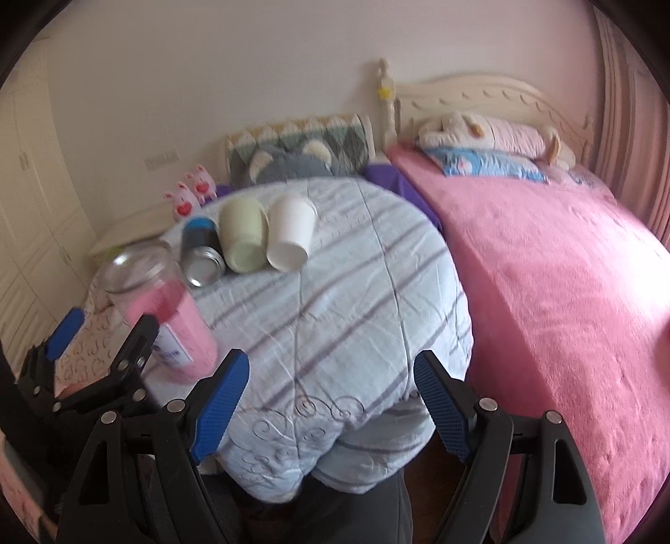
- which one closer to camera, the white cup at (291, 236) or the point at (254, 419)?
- the point at (254, 419)
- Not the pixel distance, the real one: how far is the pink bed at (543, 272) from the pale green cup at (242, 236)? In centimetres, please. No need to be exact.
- 67 cm
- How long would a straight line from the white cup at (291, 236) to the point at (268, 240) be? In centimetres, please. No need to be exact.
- 3 cm
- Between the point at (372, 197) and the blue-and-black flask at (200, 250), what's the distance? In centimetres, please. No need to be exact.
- 33 cm
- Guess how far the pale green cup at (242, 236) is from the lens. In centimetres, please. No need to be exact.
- 32 cm
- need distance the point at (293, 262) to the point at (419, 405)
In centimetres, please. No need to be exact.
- 23 cm
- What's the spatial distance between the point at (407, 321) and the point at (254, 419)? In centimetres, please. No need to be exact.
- 18 cm
